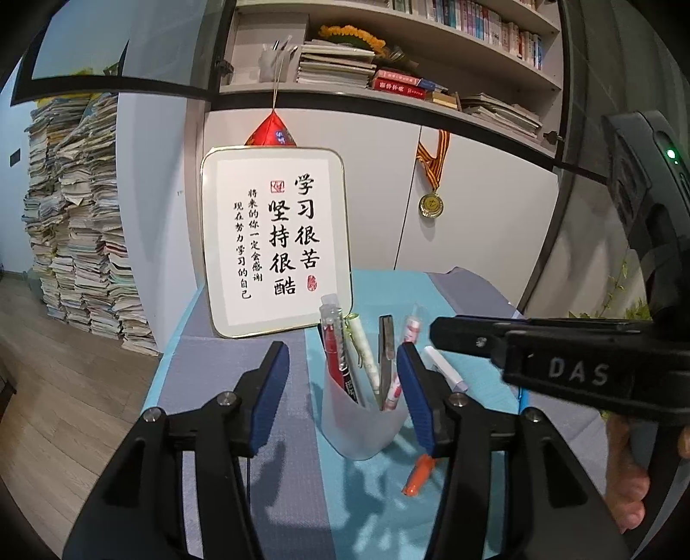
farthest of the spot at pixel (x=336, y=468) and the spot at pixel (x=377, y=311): spot at pixel (x=377, y=311)
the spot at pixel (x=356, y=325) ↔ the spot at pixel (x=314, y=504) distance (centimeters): 16
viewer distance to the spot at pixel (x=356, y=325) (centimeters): 20
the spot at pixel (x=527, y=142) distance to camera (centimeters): 57
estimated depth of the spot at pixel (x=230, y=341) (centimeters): 30
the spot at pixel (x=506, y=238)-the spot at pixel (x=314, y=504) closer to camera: spot at pixel (x=314, y=504)
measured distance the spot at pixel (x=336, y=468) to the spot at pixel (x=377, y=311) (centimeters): 25
